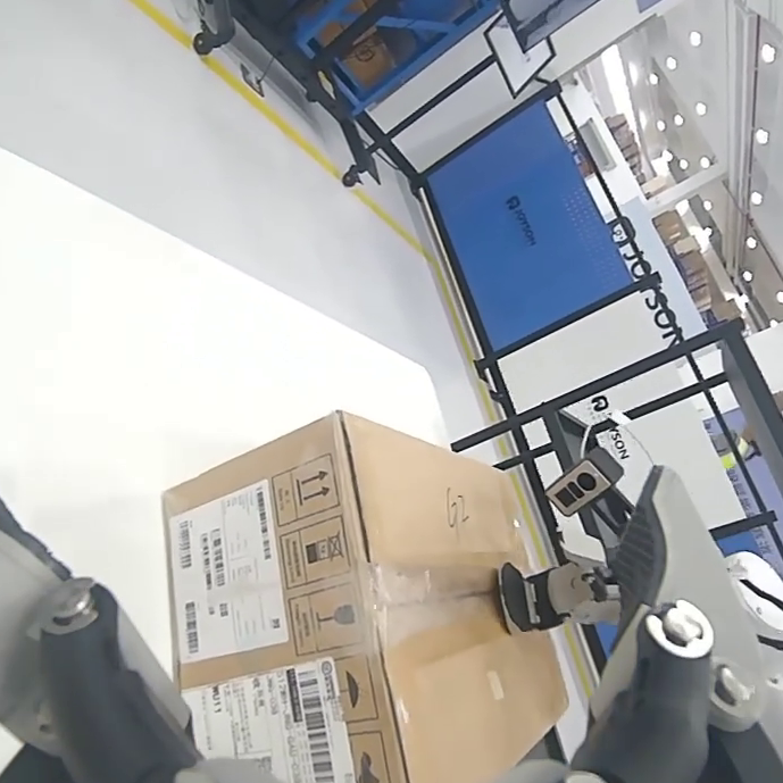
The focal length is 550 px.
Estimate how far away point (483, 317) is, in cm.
357.4
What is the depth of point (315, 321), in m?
0.691
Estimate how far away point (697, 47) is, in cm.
399.5
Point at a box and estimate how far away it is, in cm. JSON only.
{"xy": [343, 647], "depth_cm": 29.6}
